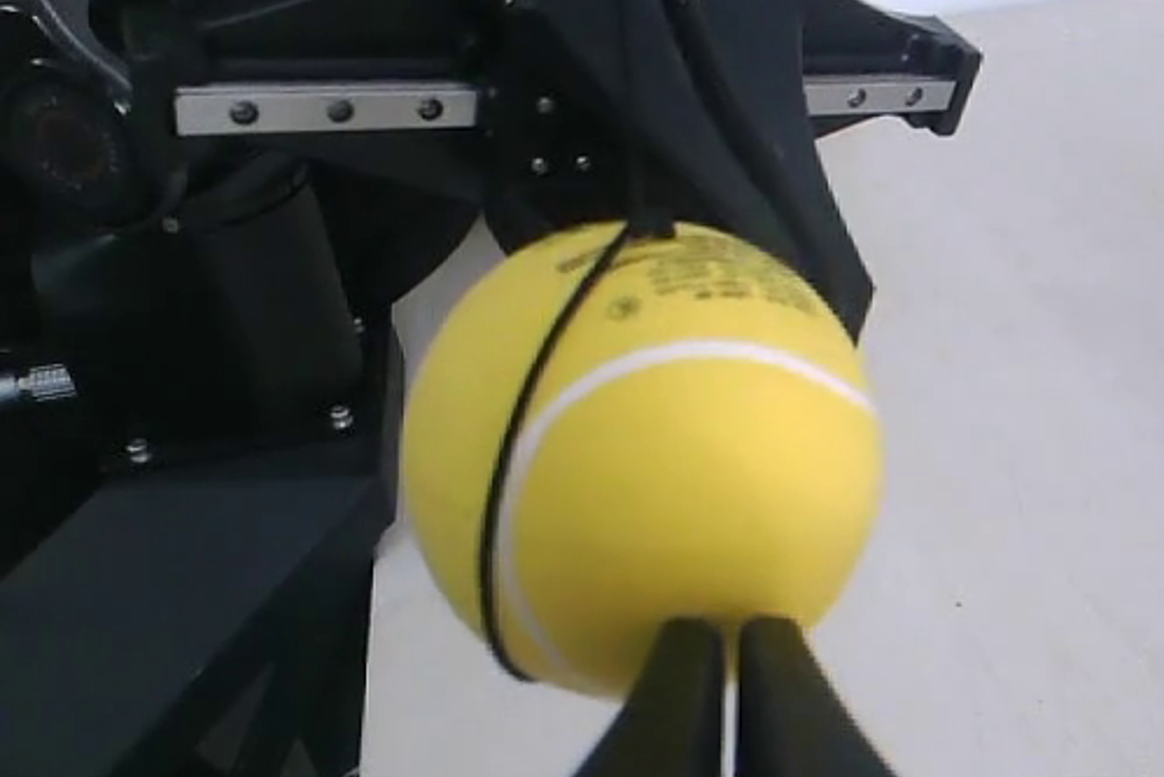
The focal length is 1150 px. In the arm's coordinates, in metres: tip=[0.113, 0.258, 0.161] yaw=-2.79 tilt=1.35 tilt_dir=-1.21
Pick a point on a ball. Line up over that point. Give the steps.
Ball: at (642, 465)
Where the gripper would land: (738, 693)
Error right in the picture ≈ -0.008 m
Error up in the picture ≈ 0.009 m
Picture right, in the arm's axes = (cos(yaw), sin(yaw)) = (cos(-2.79), sin(-2.79)) = (-0.939, -0.344)
Picture up, in the arm's axes = (-sin(yaw), cos(yaw)) = (0.344, -0.939)
Move = error right × picture right + error up × picture up = -0.008 × (-0.939, -0.344) + 0.009 × (0.344, -0.939) = (0.011, -0.006) m
Target = tip + move = (0.113, 0.258) + (0.011, -0.006) = (0.124, 0.252) m
Distance to move = √(0.011² + (-0.006)²) = 0.013 m
Lined up to begin with (within 0.02 m)? 0.013 < 0.02, so yes
